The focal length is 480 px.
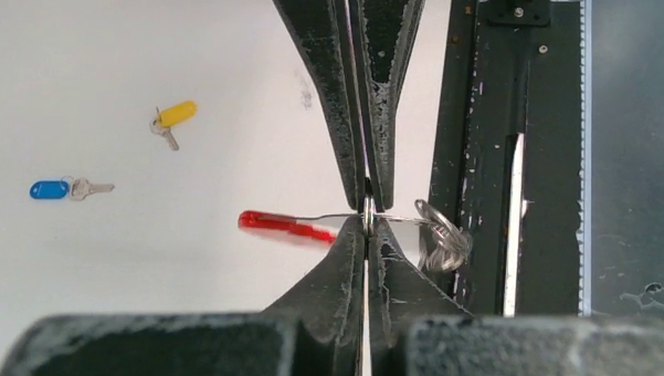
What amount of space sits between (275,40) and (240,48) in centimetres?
4.5

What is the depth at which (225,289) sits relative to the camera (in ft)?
1.674

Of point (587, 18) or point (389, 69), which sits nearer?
point (389, 69)

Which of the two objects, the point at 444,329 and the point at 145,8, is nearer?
the point at 444,329

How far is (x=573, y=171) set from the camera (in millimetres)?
469

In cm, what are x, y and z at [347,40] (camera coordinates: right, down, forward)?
(0.4, -3.2, 10.1)

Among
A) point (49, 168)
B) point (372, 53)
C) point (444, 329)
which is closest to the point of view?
point (444, 329)

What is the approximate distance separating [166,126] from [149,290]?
189 millimetres

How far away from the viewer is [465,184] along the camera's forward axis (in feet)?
1.605

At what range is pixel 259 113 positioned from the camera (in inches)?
22.17

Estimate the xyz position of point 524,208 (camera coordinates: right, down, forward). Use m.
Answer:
(0.196, 0.021, 0.468)

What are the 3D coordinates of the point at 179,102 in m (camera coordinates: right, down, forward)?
(-0.183, -0.104, 0.588)

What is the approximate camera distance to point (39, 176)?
1.949ft

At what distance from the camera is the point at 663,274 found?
1.395ft

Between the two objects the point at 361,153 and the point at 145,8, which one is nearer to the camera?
the point at 361,153

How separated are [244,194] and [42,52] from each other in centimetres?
35.9

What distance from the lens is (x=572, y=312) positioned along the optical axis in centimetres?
43.2

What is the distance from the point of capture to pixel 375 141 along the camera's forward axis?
117mm

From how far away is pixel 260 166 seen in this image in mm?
543

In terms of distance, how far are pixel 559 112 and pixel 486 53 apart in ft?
0.348

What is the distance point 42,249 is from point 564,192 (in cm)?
57.4

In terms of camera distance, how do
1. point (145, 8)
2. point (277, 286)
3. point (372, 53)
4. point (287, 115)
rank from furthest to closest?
point (145, 8)
point (287, 115)
point (277, 286)
point (372, 53)

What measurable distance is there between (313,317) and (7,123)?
691mm
